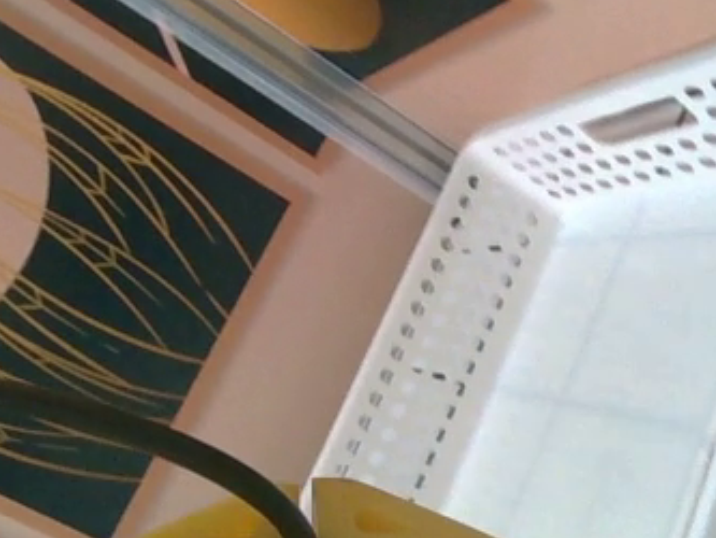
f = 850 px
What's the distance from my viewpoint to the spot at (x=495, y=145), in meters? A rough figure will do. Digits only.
0.52
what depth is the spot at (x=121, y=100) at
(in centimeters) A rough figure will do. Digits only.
66
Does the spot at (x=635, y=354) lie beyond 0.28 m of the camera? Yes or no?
yes
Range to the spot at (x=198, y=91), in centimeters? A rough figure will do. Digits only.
69
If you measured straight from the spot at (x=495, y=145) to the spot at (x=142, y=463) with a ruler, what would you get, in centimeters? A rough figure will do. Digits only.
37
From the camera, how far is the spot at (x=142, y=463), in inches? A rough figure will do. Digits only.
26
